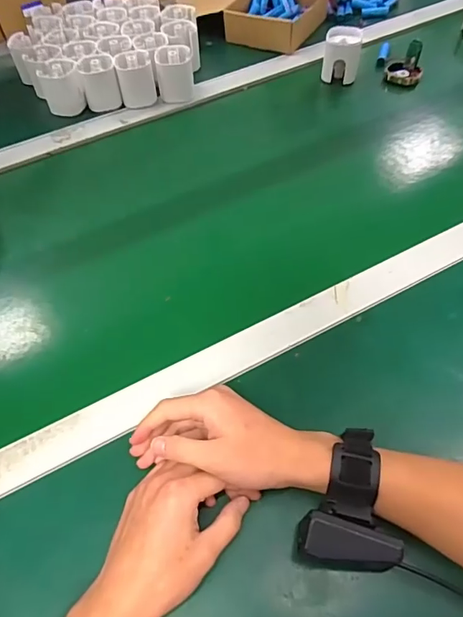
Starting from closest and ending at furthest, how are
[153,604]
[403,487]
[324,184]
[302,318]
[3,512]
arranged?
[153,604]
[403,487]
[3,512]
[302,318]
[324,184]

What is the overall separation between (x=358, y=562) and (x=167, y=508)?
0.141 metres

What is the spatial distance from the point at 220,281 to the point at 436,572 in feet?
1.516

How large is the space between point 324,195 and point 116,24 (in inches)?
18.40

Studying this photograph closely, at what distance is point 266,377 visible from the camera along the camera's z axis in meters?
0.431

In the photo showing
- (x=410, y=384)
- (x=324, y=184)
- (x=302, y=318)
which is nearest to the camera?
(x=410, y=384)

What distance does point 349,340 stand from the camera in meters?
0.459

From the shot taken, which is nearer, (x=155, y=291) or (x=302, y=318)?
(x=302, y=318)

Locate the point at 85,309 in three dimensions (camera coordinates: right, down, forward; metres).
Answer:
(-0.193, 0.001, 0.593)

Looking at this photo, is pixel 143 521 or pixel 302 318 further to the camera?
pixel 302 318

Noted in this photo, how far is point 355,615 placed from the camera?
0.336m

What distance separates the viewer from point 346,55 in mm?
715

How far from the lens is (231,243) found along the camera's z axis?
69.8 centimetres

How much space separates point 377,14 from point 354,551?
0.926 m

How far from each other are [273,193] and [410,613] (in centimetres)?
53.3

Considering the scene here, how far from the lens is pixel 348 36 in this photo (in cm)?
70.8

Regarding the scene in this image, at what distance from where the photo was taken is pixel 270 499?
1.227 feet

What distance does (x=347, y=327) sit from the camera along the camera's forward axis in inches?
18.57

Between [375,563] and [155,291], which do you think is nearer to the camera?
[375,563]

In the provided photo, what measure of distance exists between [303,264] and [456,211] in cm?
22.9

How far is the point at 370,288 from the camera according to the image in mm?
495

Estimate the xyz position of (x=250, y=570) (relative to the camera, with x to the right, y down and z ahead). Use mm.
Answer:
(14, 198, 350)

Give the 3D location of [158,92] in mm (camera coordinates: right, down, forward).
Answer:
(-116, -346, 715)
